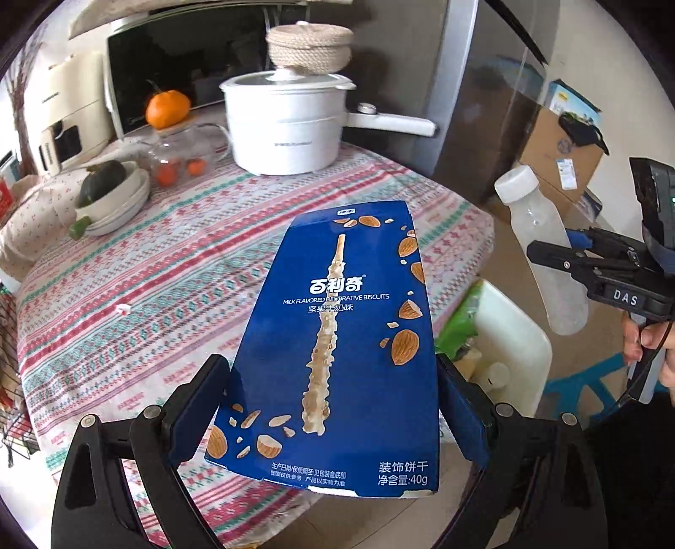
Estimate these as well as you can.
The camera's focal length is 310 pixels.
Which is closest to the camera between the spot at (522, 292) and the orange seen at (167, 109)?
The orange seen at (167, 109)
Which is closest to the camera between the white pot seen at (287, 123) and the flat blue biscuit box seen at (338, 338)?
The flat blue biscuit box
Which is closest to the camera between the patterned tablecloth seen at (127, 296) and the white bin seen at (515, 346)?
The patterned tablecloth
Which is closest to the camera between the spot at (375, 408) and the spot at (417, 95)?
The spot at (375, 408)
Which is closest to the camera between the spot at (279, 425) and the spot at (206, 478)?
The spot at (279, 425)
